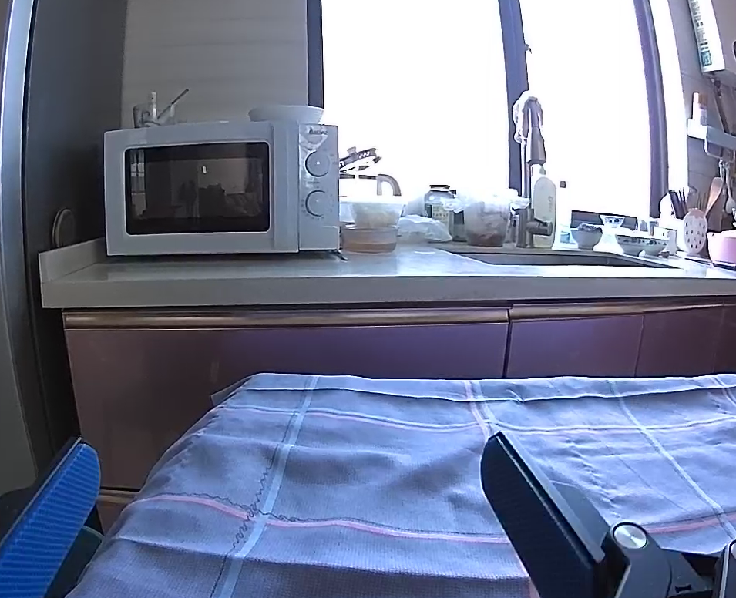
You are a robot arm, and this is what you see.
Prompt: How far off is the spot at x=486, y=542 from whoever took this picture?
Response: It's 25.8cm away.

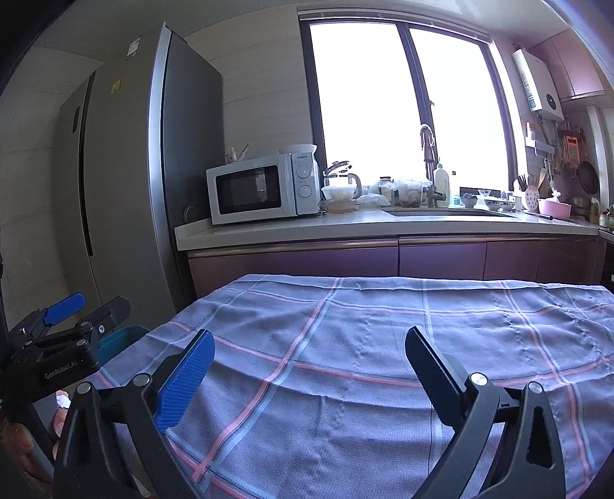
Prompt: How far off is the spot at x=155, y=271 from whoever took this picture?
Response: It's 70.3cm away.

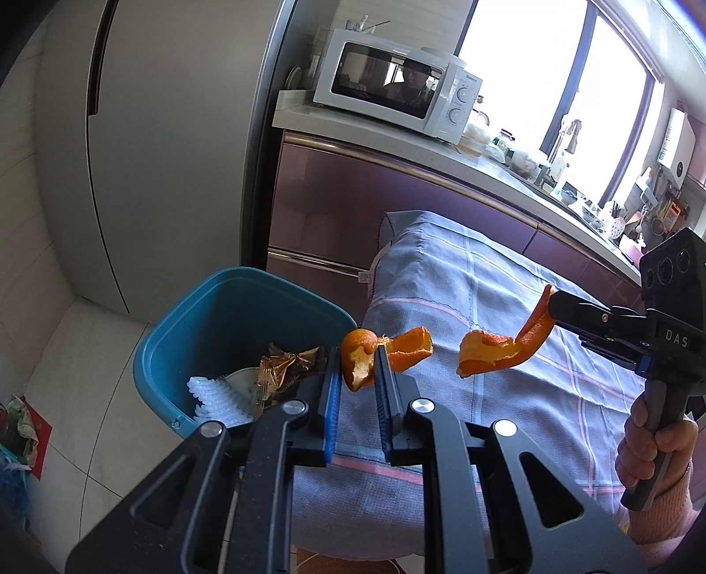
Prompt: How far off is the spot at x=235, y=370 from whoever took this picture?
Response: It's 37.1cm away.

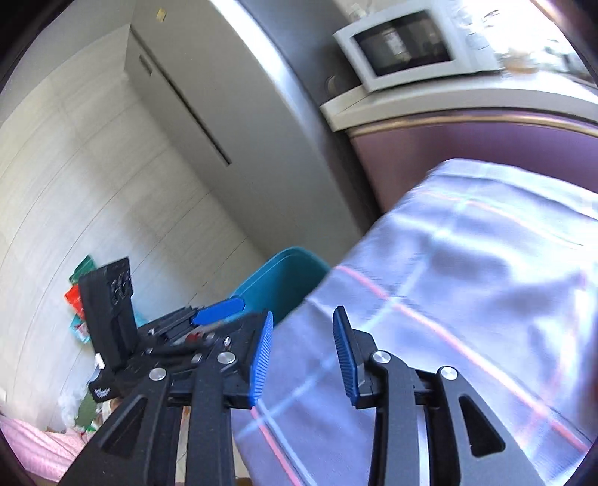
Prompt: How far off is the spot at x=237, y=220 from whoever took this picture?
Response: It's 139.9cm away.

